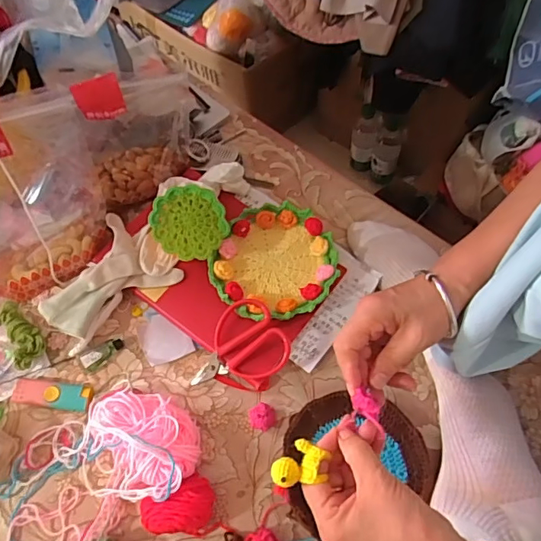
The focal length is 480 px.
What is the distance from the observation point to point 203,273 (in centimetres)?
56.3

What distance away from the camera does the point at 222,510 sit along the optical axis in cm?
46.7

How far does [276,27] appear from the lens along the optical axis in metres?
1.186

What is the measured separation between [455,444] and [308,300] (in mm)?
205

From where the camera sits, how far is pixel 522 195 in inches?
15.31

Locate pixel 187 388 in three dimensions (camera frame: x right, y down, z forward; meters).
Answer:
(-0.089, 0.128, 0.524)

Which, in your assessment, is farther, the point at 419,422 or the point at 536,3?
the point at 536,3

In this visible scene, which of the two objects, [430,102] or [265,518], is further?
[430,102]

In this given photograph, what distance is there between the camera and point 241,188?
2.068 feet

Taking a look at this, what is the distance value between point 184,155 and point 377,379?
406mm

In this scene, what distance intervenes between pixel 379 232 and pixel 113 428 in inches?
15.04

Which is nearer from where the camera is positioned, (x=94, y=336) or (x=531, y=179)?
(x=531, y=179)

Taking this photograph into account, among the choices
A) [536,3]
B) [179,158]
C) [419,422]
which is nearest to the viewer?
[419,422]

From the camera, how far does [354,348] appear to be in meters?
0.381

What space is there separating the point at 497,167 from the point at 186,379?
0.694 meters

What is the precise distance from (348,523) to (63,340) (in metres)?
0.370

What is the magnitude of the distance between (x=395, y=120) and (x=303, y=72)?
1.057 feet

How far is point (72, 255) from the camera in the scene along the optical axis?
22.32 inches

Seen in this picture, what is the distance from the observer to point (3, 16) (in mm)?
524

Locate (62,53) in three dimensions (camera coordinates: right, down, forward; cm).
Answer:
(-24.7, -25.8, 57.6)

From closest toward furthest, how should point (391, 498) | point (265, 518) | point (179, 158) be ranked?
point (391, 498), point (265, 518), point (179, 158)

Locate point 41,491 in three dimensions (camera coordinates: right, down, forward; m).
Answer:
(-0.225, 0.218, 0.476)

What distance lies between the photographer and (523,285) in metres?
0.318
